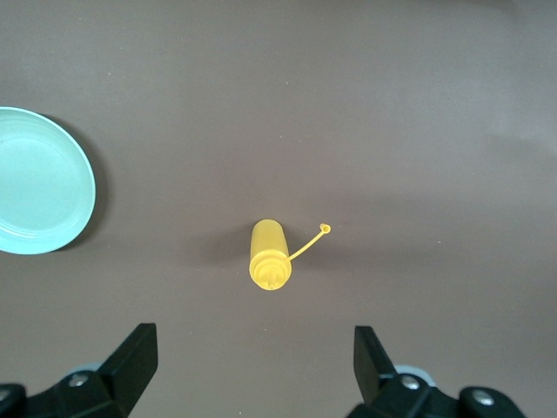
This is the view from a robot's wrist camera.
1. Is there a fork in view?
No, there is no fork in view.
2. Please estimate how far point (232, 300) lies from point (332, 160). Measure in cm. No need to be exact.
Close to 27 cm.
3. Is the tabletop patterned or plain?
The tabletop is plain, with only a few tiny specks and soft shadows.
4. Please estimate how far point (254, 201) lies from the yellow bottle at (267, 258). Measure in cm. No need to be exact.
They're about 15 cm apart.
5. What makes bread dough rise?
Yeast
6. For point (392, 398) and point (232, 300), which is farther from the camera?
The farther one is point (232, 300).
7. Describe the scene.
A small yellow squeeze bottle with an attached cap strap is near the middle of a plain grey surface. A pale turquoise plate is partly visible at the left edge, and black gripper parts show at the two bottom corners.
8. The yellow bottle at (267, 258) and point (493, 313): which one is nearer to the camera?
The yellow bottle at (267, 258) is closer to the camera.
